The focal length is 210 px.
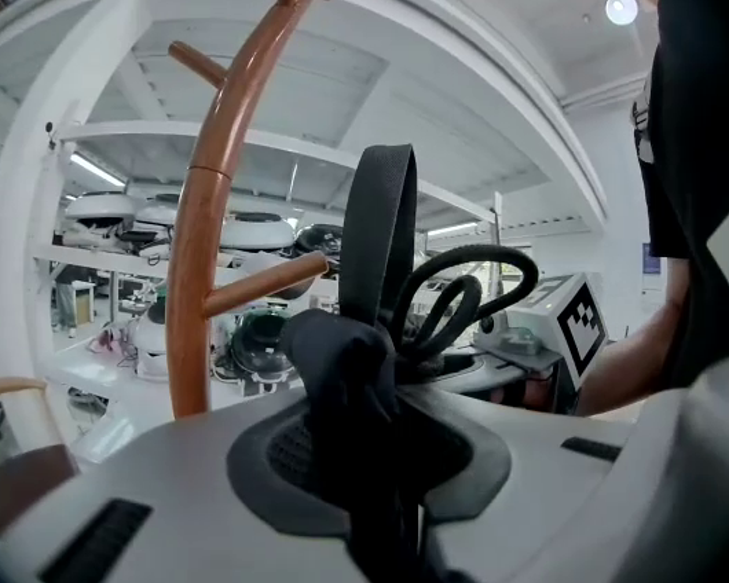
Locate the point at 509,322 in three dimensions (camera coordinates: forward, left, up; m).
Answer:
(0.172, -0.137, -0.030)

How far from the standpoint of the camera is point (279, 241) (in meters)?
0.726

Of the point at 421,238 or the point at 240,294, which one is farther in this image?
the point at 421,238

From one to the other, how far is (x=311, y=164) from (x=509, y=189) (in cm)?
278.0

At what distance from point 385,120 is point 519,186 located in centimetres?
187.6

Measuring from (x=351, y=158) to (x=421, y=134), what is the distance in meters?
1.636

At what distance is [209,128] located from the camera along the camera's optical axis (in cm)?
10.0

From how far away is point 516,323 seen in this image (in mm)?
164

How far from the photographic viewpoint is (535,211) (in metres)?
2.756

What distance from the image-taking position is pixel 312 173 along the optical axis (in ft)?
2.523

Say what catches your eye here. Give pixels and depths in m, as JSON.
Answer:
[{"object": "strap", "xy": [378, 226], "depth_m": 0.096}]

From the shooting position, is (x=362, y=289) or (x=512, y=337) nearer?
(x=362, y=289)

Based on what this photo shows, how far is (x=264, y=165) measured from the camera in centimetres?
70.3

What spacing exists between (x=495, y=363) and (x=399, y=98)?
1967 mm

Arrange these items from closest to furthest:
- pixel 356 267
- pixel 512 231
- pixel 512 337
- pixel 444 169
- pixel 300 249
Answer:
pixel 356 267, pixel 512 337, pixel 300 249, pixel 444 169, pixel 512 231

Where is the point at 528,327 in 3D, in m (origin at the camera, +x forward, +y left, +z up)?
(0.151, -0.142, -0.033)

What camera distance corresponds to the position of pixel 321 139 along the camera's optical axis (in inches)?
79.76

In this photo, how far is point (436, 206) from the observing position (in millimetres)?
955
